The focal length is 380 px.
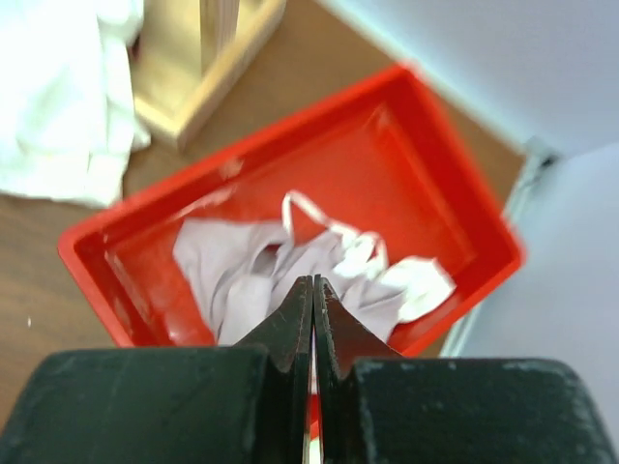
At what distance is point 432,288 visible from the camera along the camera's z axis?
0.455 meters

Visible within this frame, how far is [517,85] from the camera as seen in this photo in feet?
1.775

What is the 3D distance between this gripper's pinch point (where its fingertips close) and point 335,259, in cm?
29.9

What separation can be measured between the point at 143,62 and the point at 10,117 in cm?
15.6

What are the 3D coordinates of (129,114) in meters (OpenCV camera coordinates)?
(-0.196, -0.129, 0.393)

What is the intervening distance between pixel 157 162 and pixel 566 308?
0.516 metres

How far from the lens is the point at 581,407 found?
3.1 cm

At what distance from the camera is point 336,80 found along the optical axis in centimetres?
51.7

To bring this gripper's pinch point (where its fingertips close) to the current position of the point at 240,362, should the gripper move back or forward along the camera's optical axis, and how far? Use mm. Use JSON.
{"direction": "back", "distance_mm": 116}

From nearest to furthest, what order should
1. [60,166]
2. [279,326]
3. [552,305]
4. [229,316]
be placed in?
[279,326]
[229,316]
[60,166]
[552,305]

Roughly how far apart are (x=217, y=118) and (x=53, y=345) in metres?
0.308

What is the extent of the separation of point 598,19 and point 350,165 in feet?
1.044

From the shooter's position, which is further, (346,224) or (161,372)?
(346,224)

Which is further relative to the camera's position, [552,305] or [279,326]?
[552,305]

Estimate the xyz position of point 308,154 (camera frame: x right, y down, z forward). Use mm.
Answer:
(-12, -107, 486)

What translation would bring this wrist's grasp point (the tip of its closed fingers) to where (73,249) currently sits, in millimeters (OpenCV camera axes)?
(-215, -7, 184)

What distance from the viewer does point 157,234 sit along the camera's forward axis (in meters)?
0.424

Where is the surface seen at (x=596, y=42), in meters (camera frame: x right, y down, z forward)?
(0.326, -0.229, 0.439)

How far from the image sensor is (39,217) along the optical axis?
1.309 feet

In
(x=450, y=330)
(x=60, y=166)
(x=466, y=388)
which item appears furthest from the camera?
(x=450, y=330)

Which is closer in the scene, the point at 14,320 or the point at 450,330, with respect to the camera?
the point at 14,320

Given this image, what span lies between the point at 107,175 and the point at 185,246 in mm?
115

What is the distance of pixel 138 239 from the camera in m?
0.418

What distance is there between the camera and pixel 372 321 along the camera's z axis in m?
0.417

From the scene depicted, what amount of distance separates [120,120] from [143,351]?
427 mm

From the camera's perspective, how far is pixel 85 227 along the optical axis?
340 mm

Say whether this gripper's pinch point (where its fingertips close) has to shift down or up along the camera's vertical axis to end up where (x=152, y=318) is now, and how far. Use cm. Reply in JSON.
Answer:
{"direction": "down", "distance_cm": 7.0}
